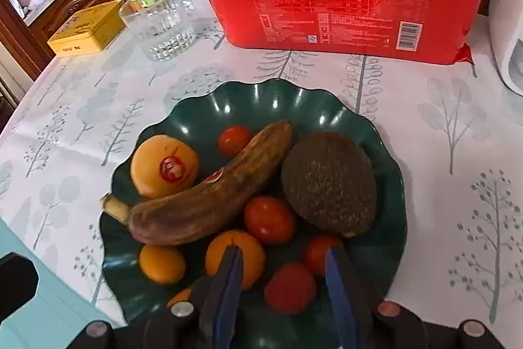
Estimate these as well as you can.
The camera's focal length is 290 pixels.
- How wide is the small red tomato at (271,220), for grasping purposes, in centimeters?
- My estimate is 3.4 centimeters.
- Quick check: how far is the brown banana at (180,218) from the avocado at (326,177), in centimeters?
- ~9.7 centimeters
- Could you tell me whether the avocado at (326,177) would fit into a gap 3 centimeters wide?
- no
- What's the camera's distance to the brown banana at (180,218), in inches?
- 7.1 inches, roughly.
